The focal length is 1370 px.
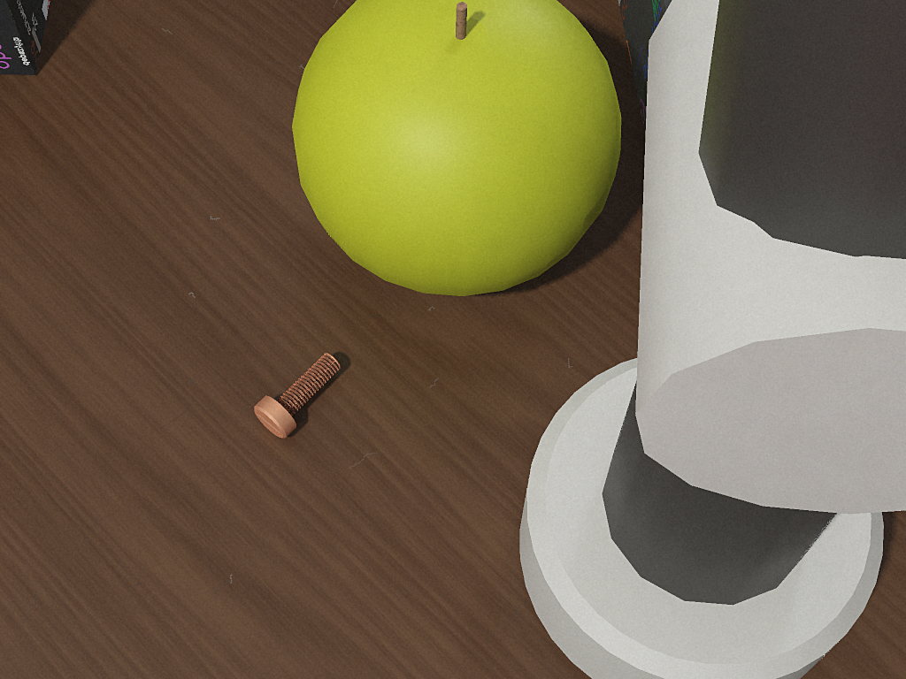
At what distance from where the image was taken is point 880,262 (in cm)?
17.2

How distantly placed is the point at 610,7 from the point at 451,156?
136 millimetres

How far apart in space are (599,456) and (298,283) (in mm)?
106

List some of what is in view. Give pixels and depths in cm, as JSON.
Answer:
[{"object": "bolt", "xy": [295, 397], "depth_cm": 35.4}]

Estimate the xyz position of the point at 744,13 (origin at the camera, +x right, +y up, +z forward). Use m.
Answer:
(0.033, 0.037, 0.156)

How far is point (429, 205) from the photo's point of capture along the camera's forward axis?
0.320 m

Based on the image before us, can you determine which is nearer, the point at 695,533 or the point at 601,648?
the point at 695,533

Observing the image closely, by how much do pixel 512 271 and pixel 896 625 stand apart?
0.421ft

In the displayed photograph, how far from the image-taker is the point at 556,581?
0.307 metres

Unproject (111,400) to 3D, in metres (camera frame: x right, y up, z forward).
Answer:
(-0.090, -0.016, 0.362)

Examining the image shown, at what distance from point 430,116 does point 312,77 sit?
0.125ft

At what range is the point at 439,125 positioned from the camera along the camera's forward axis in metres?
0.315

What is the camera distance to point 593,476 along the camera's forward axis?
317mm

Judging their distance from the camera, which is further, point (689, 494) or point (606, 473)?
point (606, 473)

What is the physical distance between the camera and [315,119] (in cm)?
33.1

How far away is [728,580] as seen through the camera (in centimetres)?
28.9

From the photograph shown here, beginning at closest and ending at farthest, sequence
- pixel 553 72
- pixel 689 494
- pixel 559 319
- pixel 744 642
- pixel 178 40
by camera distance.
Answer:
pixel 689 494 → pixel 744 642 → pixel 553 72 → pixel 559 319 → pixel 178 40

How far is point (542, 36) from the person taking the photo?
326mm
